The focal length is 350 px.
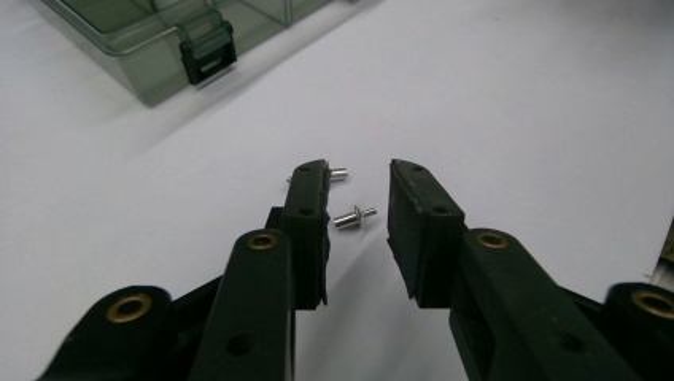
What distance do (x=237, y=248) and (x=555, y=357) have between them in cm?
5.7

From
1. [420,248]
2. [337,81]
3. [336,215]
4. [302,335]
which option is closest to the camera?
[420,248]

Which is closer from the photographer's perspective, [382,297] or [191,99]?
[382,297]

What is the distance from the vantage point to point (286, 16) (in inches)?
8.00

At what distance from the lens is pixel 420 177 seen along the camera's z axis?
3.67 inches

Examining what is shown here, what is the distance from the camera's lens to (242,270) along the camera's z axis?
0.06m

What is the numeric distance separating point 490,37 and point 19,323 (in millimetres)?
263

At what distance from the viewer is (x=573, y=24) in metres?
0.22

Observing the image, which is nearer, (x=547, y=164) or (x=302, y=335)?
(x=302, y=335)

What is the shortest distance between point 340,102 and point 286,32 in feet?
0.22

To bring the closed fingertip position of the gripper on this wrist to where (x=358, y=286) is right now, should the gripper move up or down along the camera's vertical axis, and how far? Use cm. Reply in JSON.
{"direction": "down", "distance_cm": 2.7}

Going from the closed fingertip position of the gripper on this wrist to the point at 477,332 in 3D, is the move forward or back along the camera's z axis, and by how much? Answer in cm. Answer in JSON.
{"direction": "back", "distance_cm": 4.4}

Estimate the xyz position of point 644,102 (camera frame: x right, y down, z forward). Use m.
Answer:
(0.163, -0.047, 0.182)

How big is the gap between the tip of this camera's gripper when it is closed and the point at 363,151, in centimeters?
5.3

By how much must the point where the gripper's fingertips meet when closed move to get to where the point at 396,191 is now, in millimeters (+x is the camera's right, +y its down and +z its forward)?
(7, -7, -18)

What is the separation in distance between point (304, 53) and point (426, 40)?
2.93 inches

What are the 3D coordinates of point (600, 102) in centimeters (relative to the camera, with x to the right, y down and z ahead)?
(13.9, -4.7, 18.1)

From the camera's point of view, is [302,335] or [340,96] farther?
[340,96]

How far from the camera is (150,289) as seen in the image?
6.2 cm

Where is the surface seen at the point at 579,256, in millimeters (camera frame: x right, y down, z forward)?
(94, 26, 134)

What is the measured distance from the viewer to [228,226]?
0.451 feet

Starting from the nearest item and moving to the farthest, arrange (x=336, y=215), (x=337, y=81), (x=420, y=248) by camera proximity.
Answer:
1. (x=420, y=248)
2. (x=336, y=215)
3. (x=337, y=81)

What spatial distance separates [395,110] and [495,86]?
6.0 cm

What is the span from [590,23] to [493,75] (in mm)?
94

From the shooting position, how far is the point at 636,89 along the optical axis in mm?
187

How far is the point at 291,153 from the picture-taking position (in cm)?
15.8

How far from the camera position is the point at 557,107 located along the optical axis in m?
0.18
